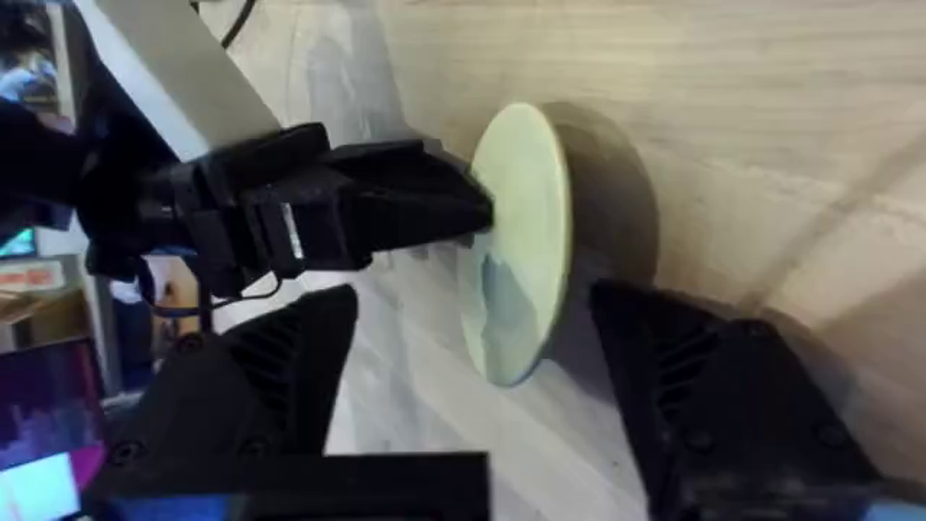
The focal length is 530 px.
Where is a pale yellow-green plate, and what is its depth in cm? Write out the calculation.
Position in the image: (512, 268)
Edge pixels: (493, 382), (538, 111)
Span in the image = sqrt((538 - 493)^2 + (382 - 111)^2) = 275 px
Real span ≈ 10.7 cm
Depth = focal length * real span / span in the image = 530 * 10.7 / 275 = 20.6 cm
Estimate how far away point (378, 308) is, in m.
0.364
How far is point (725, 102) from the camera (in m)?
0.166
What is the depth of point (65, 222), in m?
0.277
